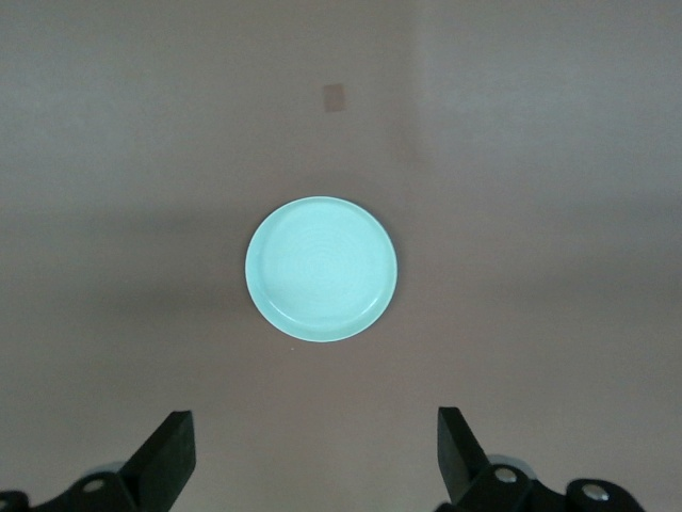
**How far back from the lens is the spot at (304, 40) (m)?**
Roughly 0.45 m

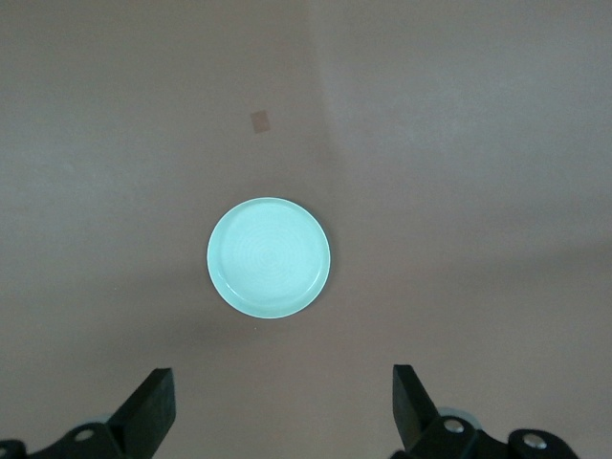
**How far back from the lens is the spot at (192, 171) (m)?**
Roughly 0.55 m

